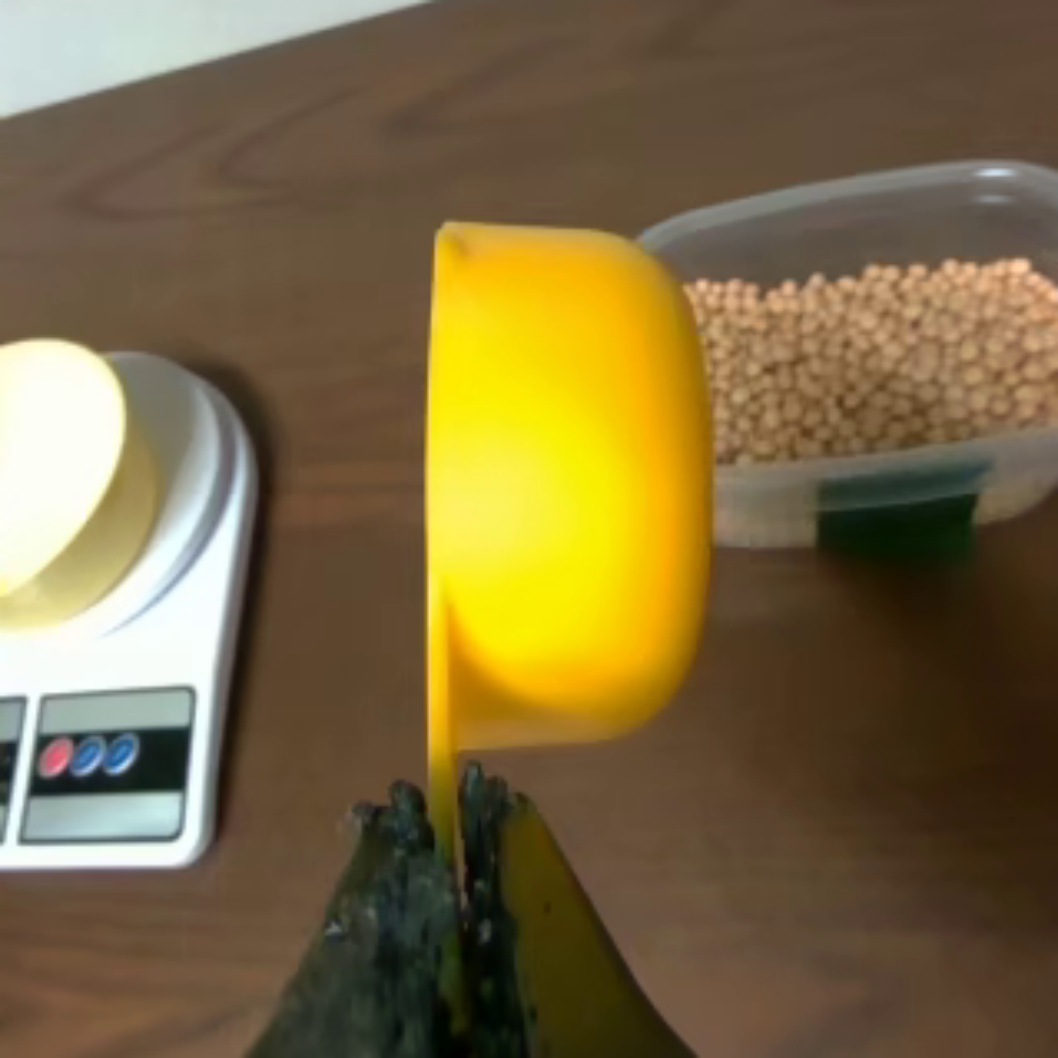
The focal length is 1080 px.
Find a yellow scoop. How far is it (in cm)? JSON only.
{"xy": [568, 409], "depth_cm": 9.9}
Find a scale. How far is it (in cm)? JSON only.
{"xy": [44, 754], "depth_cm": 40.0}
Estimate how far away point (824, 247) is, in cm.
36.9
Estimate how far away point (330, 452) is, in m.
0.46
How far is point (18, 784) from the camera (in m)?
0.40
